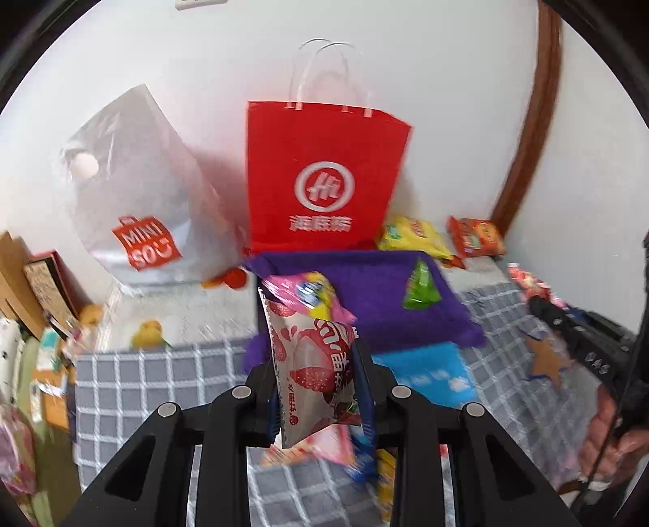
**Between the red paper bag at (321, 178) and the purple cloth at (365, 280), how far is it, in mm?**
roughly 193 mm

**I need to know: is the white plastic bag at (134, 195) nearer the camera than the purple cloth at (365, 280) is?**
yep

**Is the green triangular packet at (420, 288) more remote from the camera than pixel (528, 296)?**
yep

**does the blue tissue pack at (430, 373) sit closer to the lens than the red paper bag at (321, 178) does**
yep

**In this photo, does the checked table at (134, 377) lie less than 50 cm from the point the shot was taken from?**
yep

